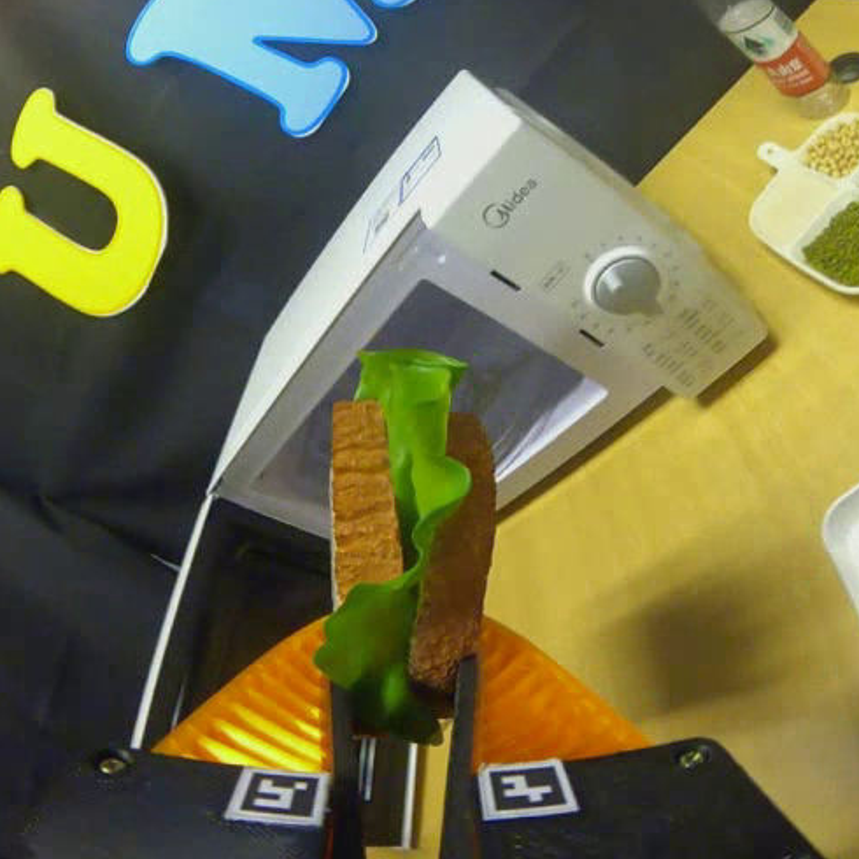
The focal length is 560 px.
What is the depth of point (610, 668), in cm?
31.7
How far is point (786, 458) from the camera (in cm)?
28.5
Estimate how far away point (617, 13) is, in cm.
43.4
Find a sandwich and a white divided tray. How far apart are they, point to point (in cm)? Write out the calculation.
Sandwich: at (425, 486), depth ≈ 11.7 cm
White divided tray: at (805, 197), depth ≈ 32.5 cm
Gap in the image plane ≈ 36.6 cm
Depth gap = 32.5 - 11.7 = 20.8 cm
Straight-line distance = sqrt(gap in the image plane^2 + depth gap^2) = sqrt(36.6^2 + 20.8^2) = 42.1 cm
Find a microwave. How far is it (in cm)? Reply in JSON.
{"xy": [502, 262], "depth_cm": 29.2}
